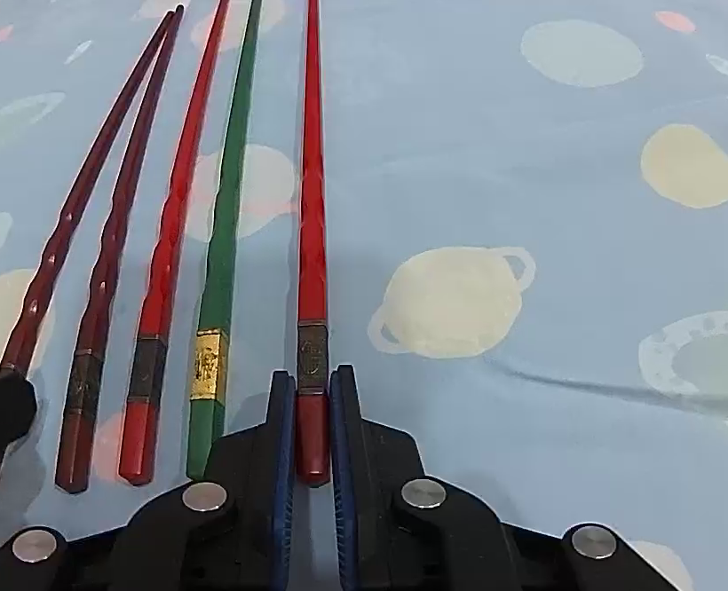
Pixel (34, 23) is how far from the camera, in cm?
28.9
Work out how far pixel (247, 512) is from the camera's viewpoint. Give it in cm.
7.4
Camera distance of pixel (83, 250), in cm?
16.9
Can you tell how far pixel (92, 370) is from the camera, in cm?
14.0
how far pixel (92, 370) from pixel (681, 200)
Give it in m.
0.178
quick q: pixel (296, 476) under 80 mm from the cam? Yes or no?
No
